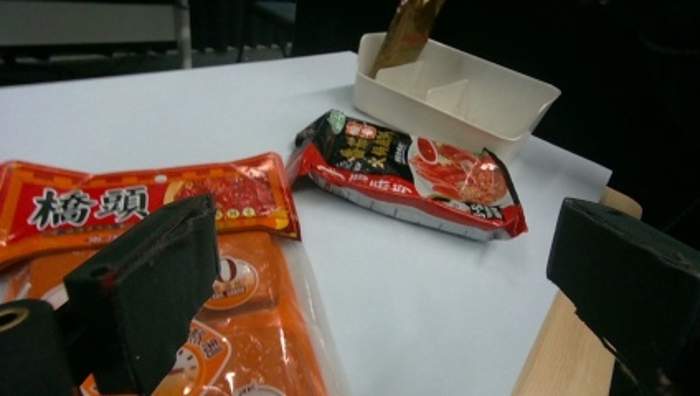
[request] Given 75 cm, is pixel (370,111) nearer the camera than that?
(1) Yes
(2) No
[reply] 1
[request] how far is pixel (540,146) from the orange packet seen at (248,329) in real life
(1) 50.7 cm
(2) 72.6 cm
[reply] 1
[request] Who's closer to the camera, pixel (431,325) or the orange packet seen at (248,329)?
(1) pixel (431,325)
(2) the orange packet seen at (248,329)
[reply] 2
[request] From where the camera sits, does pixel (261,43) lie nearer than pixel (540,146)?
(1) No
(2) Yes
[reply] 1
